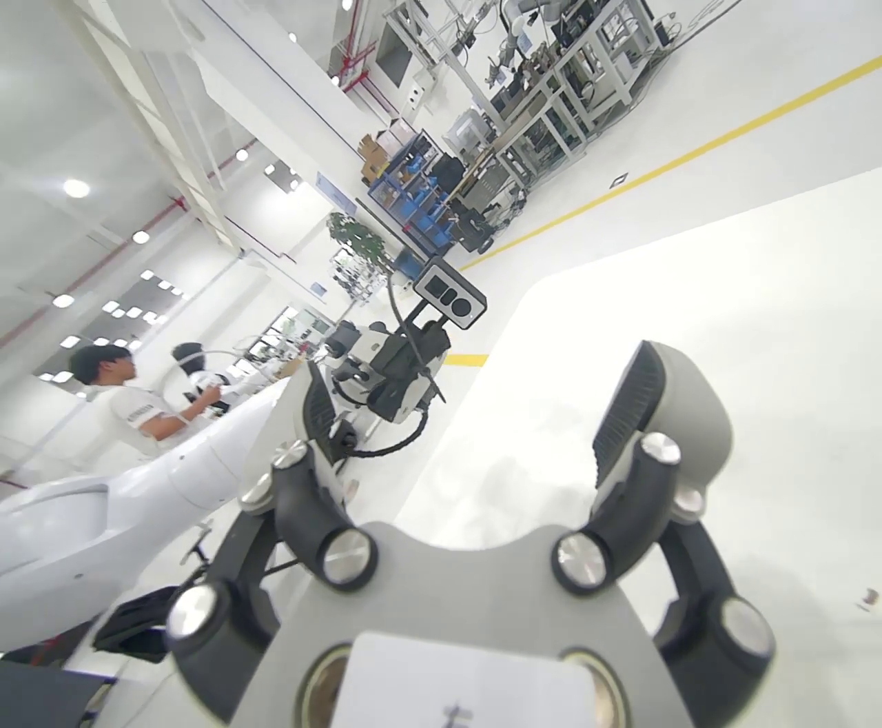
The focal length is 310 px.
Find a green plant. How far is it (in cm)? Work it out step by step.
Position in the image: (344, 228)
Edges: (329, 218), (391, 262)
Size in the image = √((391 − 329)² + (262 − 218)²) = 76 px
Real size ≈ 131.1 cm
Depth = focal length × real size ÷ size in the image = 310 × 131.1 ÷ 76 = 534.8 cm
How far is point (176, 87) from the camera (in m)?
4.277
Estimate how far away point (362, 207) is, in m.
4.963
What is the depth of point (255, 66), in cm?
410.7
